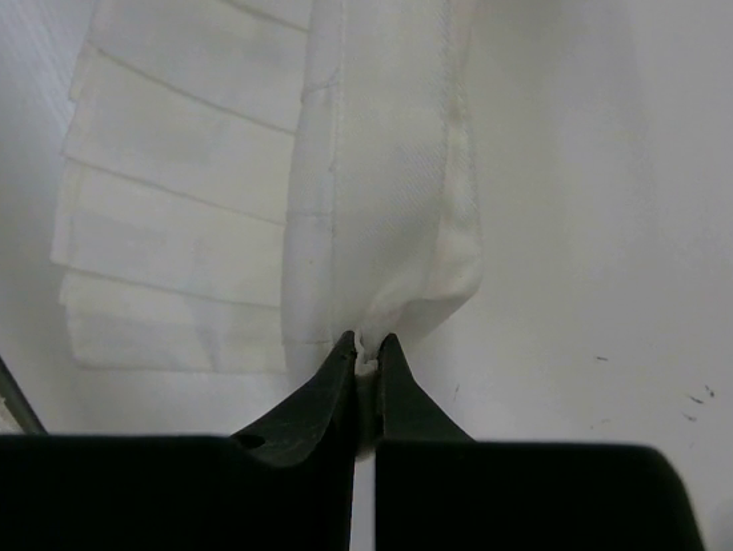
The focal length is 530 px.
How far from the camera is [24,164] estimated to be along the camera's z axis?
28.5 cm

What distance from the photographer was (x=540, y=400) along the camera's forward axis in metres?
0.339

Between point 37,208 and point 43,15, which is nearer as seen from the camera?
point 43,15

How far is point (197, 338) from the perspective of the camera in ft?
1.029

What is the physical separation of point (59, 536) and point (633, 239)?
341 millimetres

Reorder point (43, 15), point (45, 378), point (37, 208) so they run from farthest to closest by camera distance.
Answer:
point (45, 378) → point (37, 208) → point (43, 15)

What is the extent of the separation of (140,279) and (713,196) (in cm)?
34.8

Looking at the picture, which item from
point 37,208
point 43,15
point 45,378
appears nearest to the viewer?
point 43,15

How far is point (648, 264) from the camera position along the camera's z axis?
32.1 centimetres

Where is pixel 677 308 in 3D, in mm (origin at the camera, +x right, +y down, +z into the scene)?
(203, 22, 329)

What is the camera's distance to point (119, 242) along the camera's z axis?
0.298 meters

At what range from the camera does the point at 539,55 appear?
0.285 meters

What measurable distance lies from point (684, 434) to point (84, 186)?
41.2 cm

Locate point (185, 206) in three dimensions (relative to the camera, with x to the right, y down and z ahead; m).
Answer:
(-0.100, -0.038, 0.294)

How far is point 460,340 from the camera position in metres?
0.325

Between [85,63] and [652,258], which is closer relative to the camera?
[85,63]

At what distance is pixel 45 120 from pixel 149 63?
6.3 centimetres

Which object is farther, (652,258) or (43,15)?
(652,258)

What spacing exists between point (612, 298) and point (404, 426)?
0.286 metres

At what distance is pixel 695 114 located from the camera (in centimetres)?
30.0

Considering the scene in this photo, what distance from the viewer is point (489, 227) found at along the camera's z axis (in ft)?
1.012

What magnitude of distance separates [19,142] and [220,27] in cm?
12.3

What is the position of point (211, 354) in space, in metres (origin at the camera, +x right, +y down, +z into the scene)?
(-0.092, 0.047, 0.316)
